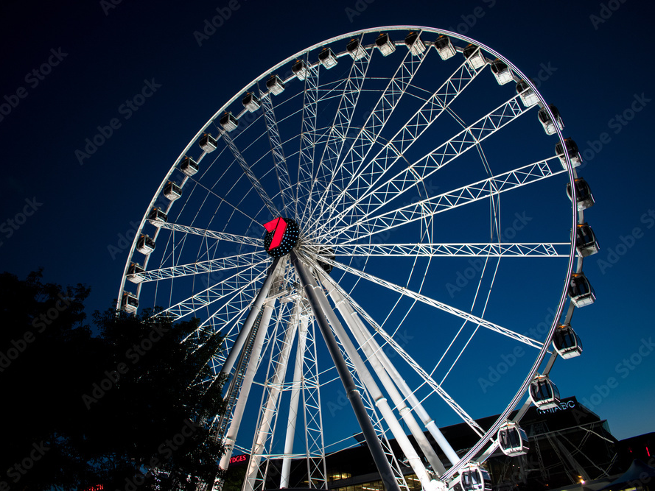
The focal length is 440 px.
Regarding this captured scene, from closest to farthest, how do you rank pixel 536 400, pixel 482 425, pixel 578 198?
pixel 536 400 → pixel 578 198 → pixel 482 425

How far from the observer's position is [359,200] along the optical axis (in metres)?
19.8

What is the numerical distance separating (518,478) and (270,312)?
24.5 meters

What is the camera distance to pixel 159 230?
2423 centimetres

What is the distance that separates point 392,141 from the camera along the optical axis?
19.6 metres

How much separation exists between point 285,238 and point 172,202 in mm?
8356

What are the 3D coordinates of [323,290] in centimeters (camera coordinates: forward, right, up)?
(1824, -20, -185)

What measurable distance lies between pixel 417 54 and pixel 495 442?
53.1ft

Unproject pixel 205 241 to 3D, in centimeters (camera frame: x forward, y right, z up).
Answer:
(2329, -652, 23)

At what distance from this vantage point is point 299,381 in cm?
1939

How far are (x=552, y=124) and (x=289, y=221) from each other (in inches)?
464

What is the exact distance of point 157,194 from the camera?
23690 mm

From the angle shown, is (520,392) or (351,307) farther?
(351,307)

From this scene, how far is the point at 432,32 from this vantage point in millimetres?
19810

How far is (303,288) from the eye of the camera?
19504 mm

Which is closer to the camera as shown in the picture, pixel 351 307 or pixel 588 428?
pixel 351 307

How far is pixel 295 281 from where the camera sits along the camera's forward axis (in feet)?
68.2

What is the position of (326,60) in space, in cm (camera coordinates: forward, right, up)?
(2286, -7, 954)

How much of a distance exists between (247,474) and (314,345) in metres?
6.05

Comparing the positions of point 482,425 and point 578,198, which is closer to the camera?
point 578,198

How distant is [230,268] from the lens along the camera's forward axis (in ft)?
68.8

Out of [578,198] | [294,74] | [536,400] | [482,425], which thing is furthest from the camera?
[482,425]

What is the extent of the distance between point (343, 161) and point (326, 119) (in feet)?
10.1
